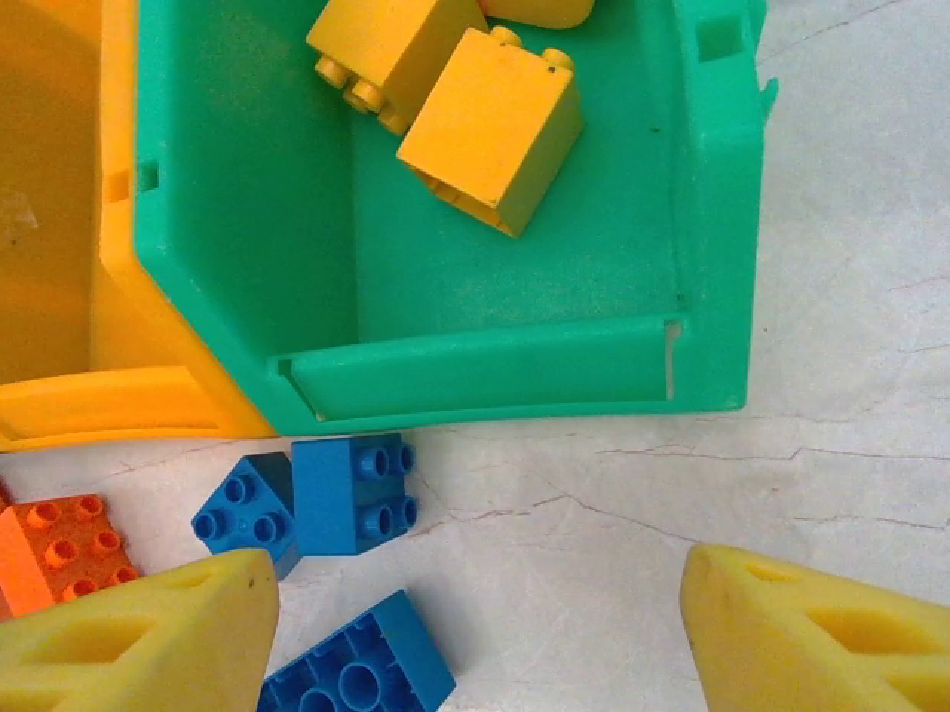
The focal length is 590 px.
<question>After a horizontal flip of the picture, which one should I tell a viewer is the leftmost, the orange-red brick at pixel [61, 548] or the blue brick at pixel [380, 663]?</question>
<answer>the blue brick</answer>
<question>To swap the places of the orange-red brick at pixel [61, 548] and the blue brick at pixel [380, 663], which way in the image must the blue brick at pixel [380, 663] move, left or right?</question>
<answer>left</answer>
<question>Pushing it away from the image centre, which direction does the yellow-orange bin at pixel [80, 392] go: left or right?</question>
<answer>left</answer>
